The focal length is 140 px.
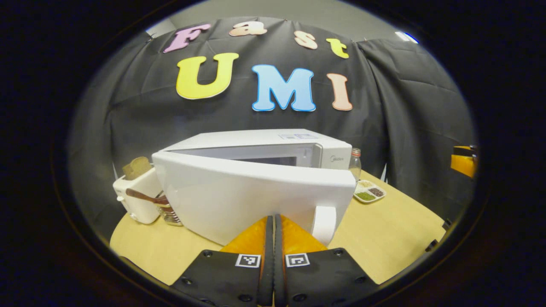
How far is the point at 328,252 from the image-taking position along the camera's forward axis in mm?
64

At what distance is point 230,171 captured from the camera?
148 millimetres

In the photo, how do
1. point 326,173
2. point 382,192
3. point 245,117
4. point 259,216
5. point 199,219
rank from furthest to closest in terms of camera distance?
point 245,117 → point 382,192 → point 199,219 → point 259,216 → point 326,173

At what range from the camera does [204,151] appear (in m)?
0.237

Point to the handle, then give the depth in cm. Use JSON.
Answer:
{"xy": [324, 218], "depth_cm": 11.8}

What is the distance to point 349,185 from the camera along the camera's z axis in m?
0.120

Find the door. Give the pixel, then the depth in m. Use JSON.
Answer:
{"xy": [251, 195], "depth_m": 0.151}

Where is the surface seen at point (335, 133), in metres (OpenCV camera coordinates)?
(0.387, -0.161, 0.768)

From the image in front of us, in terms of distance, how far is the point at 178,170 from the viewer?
17.3cm

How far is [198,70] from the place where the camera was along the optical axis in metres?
0.516

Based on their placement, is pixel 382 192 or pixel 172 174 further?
pixel 382 192

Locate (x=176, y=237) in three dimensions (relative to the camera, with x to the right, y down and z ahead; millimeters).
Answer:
(-284, 274, 253)

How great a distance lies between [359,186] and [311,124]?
0.462 m

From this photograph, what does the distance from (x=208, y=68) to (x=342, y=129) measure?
0.894m

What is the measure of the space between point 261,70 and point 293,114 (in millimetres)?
336

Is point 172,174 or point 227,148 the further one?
point 227,148

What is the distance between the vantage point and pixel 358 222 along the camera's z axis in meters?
0.330

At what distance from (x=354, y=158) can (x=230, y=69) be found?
2.450 feet
